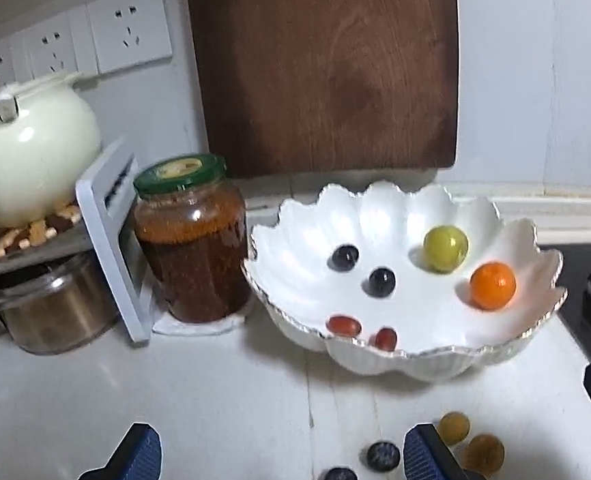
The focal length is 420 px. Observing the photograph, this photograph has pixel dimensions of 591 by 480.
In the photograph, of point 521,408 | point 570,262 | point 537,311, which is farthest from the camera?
point 570,262

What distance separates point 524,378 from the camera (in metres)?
0.293

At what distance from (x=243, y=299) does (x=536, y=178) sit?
411mm

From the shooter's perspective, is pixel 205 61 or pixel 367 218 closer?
pixel 205 61

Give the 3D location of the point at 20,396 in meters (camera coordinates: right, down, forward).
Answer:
(-0.268, 0.139, 0.320)

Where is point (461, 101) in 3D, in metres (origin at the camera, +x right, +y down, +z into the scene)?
(0.192, -0.169, 0.448)

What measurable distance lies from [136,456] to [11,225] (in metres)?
0.342

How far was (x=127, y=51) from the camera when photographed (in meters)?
0.402

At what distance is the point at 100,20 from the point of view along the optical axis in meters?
0.381

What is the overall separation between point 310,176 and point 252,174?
0.073 metres

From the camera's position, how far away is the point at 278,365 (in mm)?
336

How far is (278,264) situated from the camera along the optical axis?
400mm

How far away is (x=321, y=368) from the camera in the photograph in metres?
0.328

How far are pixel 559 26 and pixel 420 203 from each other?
0.998 feet

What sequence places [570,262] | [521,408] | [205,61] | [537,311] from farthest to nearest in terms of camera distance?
[570,262] > [205,61] > [537,311] > [521,408]

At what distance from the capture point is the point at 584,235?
491mm

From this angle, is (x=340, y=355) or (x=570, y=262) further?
(x=570, y=262)

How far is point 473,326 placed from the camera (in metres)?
0.344

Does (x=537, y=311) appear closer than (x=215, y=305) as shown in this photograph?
Yes

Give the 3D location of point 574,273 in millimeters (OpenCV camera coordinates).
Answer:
(326, 24, 411)

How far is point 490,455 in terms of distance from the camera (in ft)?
0.720

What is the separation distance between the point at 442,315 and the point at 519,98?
295mm

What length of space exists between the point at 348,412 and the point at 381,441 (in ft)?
0.141
